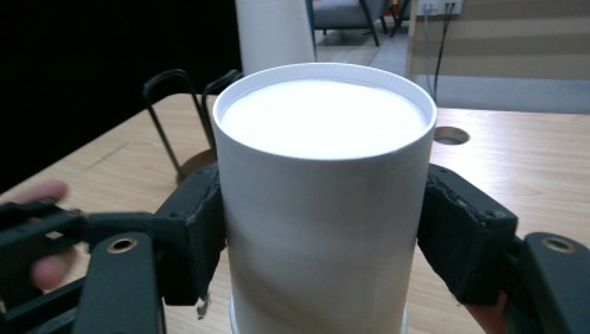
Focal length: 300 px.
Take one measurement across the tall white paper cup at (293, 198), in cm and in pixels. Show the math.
Actual size ≈ 4.7 cm
Edge pixels: (223, 198), (422, 198)
Size in the image = 422 - 223 = 199 px
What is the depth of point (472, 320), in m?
0.208
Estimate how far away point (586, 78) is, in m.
1.221
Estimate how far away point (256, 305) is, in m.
0.081
